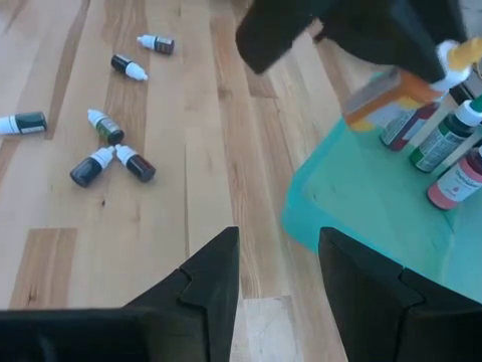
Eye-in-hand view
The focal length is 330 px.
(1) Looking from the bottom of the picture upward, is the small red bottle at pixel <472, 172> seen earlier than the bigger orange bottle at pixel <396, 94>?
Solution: Yes
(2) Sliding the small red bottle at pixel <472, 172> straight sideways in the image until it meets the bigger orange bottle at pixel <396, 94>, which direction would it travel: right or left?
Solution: Left
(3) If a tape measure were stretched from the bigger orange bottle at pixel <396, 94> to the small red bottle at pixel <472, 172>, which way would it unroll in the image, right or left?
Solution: Right
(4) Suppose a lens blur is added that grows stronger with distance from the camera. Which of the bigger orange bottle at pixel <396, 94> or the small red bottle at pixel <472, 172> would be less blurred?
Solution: The bigger orange bottle
